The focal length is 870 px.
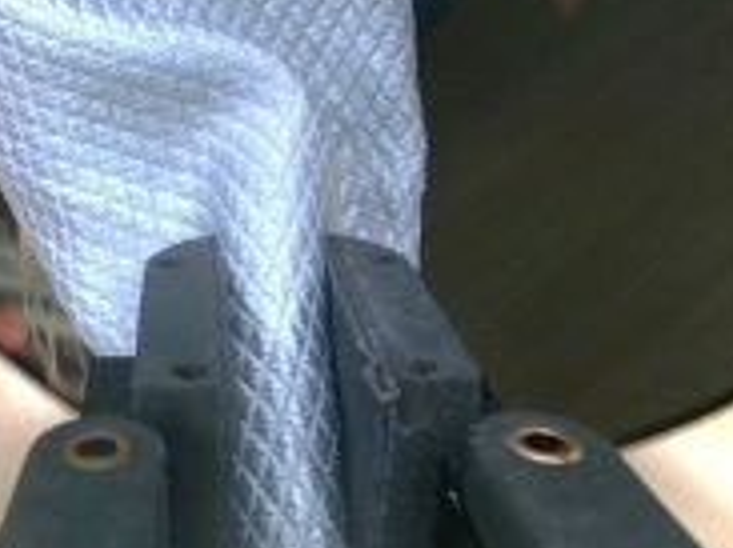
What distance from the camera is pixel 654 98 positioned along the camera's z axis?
135 millimetres

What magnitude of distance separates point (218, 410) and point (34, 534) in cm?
2.0

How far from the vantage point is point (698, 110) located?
137mm

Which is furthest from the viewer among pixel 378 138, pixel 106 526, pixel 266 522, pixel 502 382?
pixel 502 382

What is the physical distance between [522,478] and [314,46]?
0.185 ft

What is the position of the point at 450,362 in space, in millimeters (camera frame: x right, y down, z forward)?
(7, 8, 79)

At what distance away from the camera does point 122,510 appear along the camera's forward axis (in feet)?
0.200

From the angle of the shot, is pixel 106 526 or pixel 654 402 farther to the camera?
pixel 654 402

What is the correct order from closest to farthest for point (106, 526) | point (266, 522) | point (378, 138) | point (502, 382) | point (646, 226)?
point (106, 526)
point (266, 522)
point (378, 138)
point (646, 226)
point (502, 382)

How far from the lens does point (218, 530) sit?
3.03 inches

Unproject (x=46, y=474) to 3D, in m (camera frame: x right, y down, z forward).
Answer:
(-0.025, 0.016, 0.064)

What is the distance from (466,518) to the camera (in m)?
0.076

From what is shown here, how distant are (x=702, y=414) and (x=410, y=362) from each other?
0.133 metres

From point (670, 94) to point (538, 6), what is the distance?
0.084 feet

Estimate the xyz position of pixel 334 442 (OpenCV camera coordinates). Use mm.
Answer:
(-4, 17, 91)

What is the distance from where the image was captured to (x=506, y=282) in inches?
6.42

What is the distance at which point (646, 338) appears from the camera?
0.175 m

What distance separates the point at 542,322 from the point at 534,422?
0.318 ft

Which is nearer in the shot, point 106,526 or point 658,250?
point 106,526

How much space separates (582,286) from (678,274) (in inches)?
0.61

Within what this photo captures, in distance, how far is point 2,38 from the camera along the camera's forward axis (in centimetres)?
9.1

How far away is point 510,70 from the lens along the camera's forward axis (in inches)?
5.12

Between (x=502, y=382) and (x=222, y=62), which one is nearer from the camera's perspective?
(x=222, y=62)
